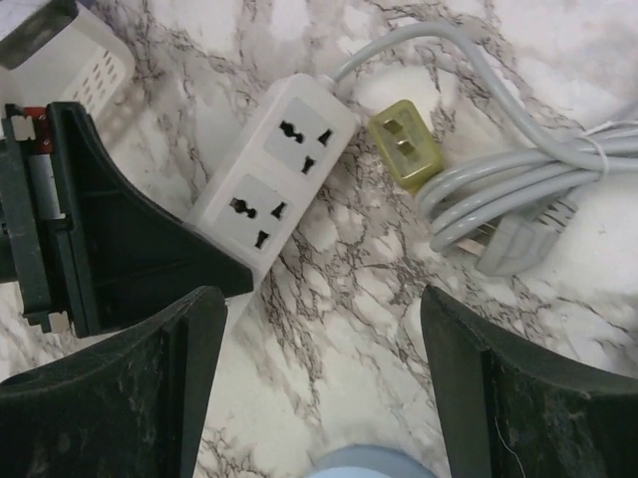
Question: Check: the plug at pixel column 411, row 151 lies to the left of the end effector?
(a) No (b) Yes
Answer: a

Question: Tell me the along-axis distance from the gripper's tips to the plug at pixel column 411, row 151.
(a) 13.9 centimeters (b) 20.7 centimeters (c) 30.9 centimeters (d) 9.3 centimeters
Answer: d

